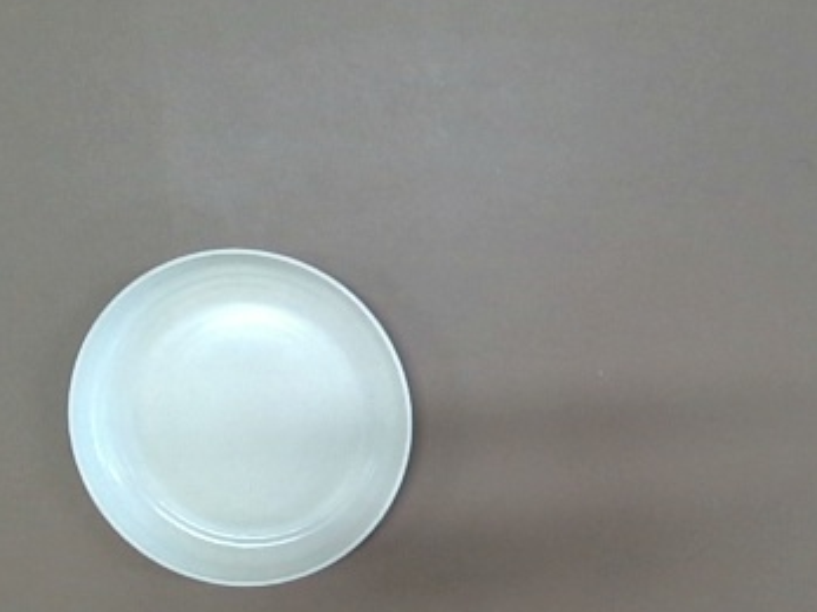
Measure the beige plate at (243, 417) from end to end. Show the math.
Actual size ≈ 19.9 cm
Edges: (118, 295), (363, 540)
Apparent size = √((363 - 118)² + (540 - 295)²) = 346 px
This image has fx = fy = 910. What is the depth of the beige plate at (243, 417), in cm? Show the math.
Depth = focal length × actual size / apparent size = 910 × 19.9 / 346 = 52.3 cm
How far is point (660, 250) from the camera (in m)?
0.53
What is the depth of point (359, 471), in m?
0.55
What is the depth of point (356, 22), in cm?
51.0
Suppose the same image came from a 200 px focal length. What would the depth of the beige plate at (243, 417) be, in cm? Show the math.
Depth = focal length × actual size / apparent size = 200 × 19.9 / 346 = 11.5 cm
